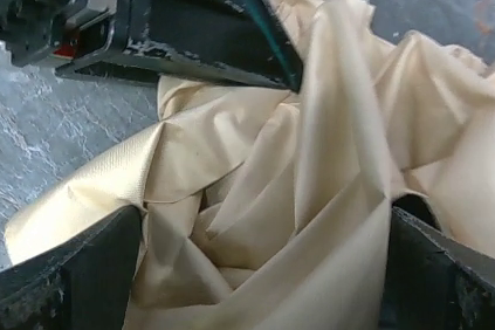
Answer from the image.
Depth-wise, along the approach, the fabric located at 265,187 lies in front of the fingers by 2 centimeters.
